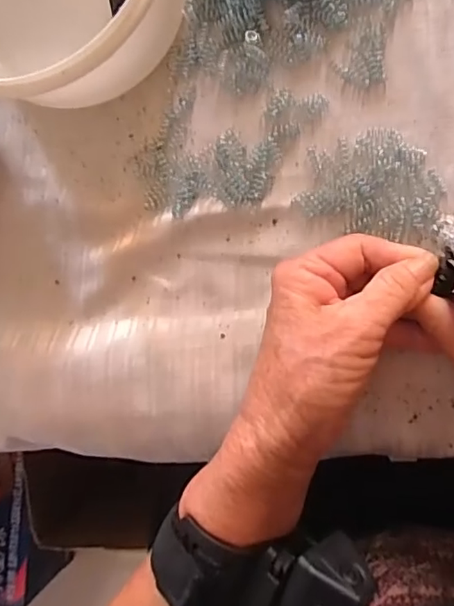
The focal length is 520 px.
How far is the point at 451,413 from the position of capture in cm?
28.6

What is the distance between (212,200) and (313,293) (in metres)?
0.097

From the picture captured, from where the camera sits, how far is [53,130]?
0.329 m

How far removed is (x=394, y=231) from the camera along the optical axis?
0.283 m

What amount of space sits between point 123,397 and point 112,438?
2.8cm

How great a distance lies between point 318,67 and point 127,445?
0.252m

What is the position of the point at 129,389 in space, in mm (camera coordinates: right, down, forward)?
(-55, 46, 323)

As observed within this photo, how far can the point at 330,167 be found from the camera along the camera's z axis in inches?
11.33

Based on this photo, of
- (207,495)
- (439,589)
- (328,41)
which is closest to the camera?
(207,495)

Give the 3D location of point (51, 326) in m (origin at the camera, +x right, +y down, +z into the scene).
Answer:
(-0.107, 0.010, 0.341)

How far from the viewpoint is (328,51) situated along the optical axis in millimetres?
282

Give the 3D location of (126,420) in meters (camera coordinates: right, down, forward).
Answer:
(-0.057, 0.065, 0.329)

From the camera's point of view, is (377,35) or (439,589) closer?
(377,35)

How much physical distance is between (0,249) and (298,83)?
0.712ft

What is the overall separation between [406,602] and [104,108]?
33.5cm

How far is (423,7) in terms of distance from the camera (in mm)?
267

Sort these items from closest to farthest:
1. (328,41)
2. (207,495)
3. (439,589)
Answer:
(207,495)
(328,41)
(439,589)

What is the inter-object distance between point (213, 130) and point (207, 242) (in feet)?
0.223

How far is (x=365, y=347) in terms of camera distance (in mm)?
224

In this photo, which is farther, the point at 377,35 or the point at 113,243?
the point at 113,243

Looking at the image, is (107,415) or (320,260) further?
(107,415)

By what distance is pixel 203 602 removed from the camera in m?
0.251

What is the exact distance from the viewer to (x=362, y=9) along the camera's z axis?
10.70 inches
